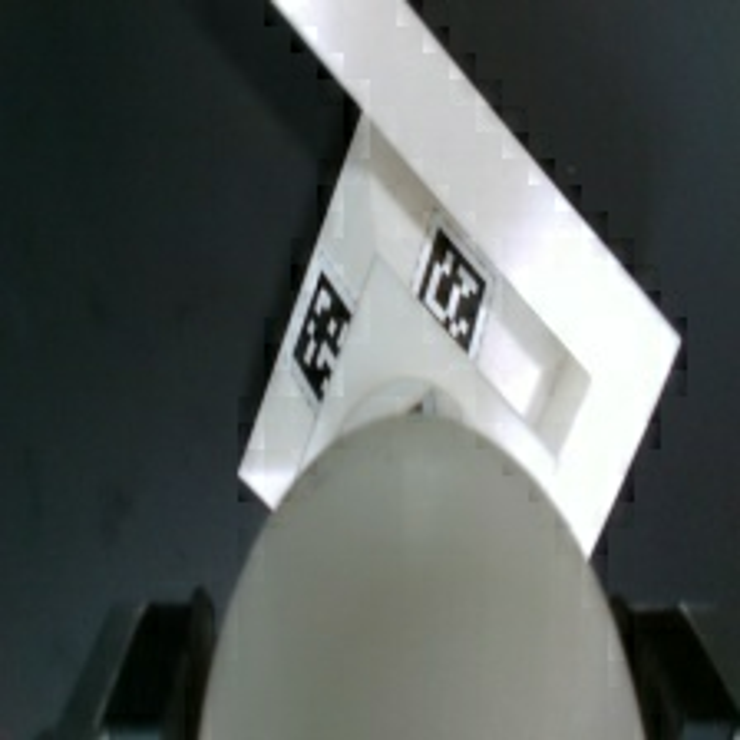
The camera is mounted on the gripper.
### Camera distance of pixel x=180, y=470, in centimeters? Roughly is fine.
20 cm

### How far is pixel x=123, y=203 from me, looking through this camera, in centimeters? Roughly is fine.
19 cm

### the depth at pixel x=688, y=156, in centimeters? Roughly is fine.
18 cm

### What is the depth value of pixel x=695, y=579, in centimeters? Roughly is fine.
20 cm

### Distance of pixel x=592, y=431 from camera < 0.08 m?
no

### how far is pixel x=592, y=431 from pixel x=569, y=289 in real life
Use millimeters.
27 mm

